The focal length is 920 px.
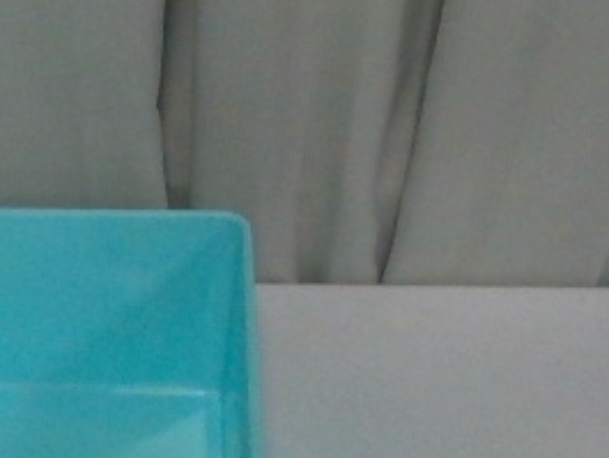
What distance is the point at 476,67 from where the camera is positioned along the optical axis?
46.3cm

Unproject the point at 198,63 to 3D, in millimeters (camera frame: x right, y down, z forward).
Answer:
(-53, -82, 450)

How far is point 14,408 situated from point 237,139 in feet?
0.58

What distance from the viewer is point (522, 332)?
53.0 centimetres

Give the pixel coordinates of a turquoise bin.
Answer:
(240, 327)

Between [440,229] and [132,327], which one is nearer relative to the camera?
[132,327]

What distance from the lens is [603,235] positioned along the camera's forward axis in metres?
0.55

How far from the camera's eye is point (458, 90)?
47.1cm

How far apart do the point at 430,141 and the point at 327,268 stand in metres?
0.10

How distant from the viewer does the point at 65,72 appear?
444mm

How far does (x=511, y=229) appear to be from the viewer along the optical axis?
53.6 centimetres

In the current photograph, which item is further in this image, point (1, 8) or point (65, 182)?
point (65, 182)

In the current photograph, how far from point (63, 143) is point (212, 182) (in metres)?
0.08

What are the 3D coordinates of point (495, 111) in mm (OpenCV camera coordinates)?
(96, -60, 481)

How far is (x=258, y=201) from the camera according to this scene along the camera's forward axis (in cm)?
50.8

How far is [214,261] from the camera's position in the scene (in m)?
0.42

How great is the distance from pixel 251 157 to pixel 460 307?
154 millimetres
